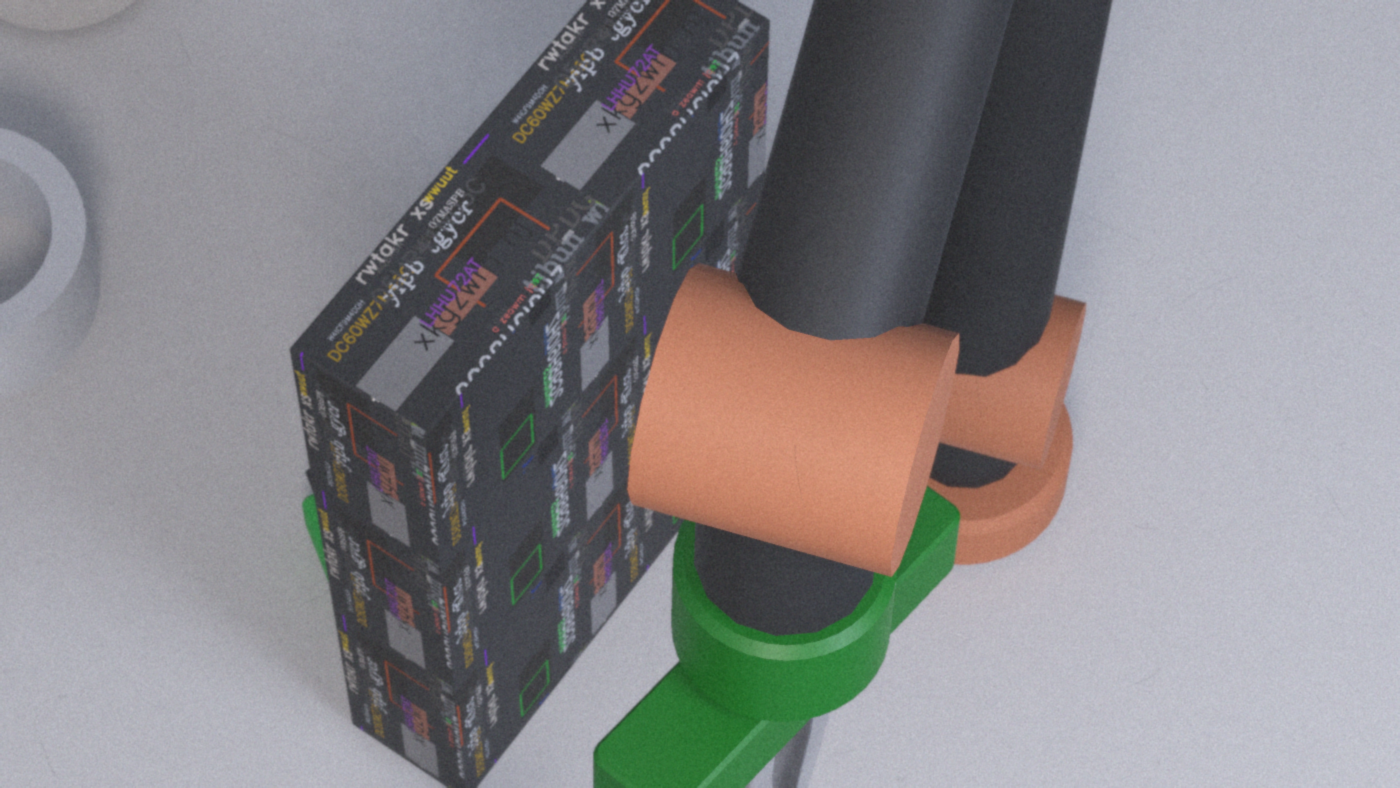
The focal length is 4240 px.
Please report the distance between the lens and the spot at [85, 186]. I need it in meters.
1.75
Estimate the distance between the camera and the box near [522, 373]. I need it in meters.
1.40
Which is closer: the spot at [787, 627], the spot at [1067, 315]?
spot at [787, 627]
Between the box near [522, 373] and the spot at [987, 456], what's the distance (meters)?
0.28
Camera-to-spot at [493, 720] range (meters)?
1.59
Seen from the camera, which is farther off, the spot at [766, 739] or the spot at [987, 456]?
spot at [987, 456]
